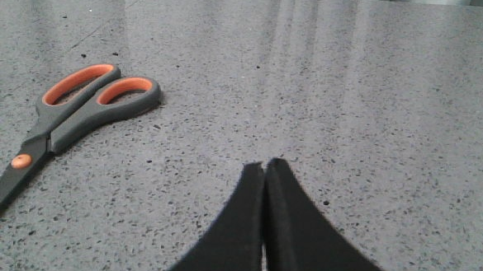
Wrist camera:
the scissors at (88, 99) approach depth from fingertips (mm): 174
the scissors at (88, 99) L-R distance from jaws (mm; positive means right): -127
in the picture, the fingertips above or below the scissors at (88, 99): below
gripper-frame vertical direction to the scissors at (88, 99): down
